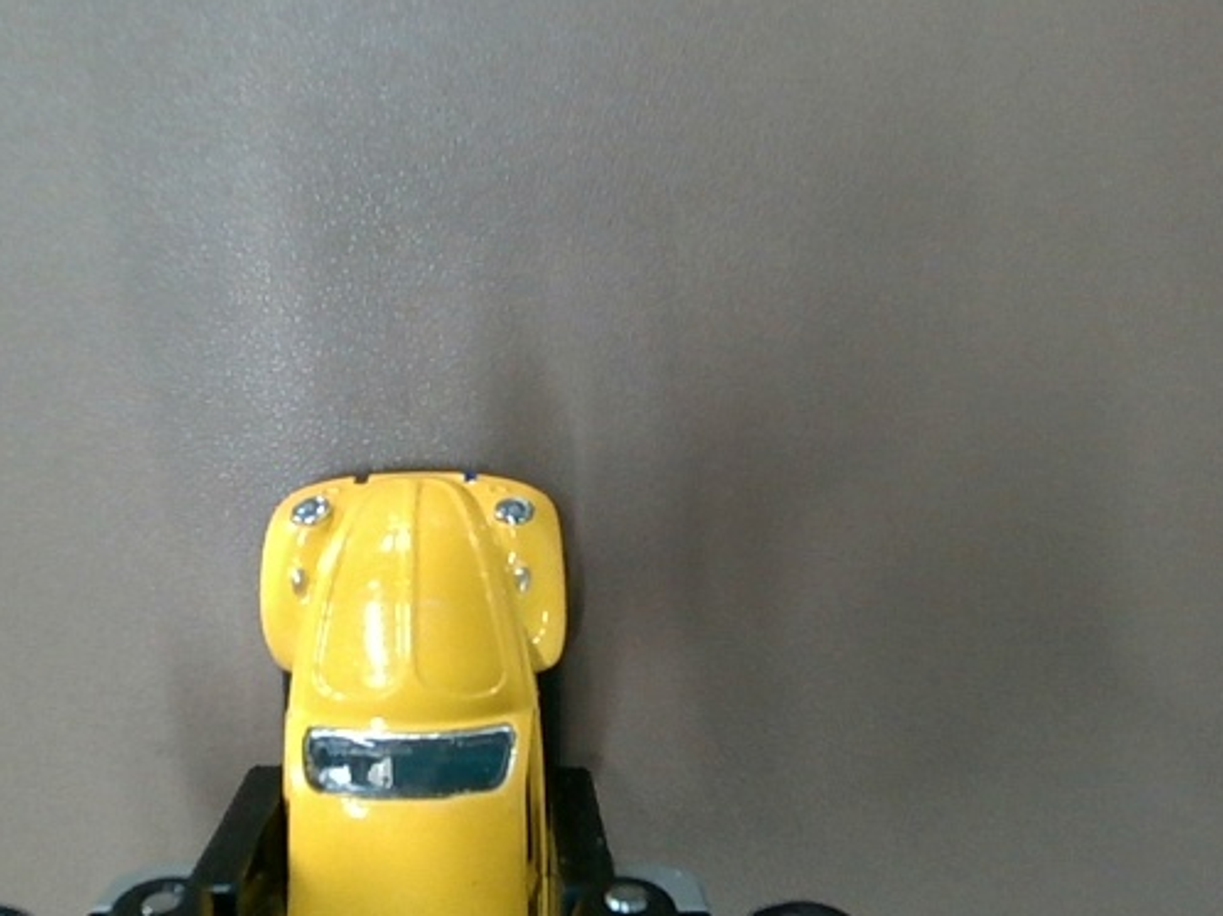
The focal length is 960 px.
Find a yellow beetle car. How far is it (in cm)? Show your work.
Location: (411, 585)
Endpoints: (283, 755), (543, 755)
Size in the image = 543 − 283 = 260 px
True size ≈ 3.8 cm
Depth = focal length × true size ÷ size in the image = 960 × 3.8 ÷ 260 = 14.0 cm
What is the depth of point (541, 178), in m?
0.152
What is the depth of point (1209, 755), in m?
0.155
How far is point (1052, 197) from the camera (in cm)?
14.7
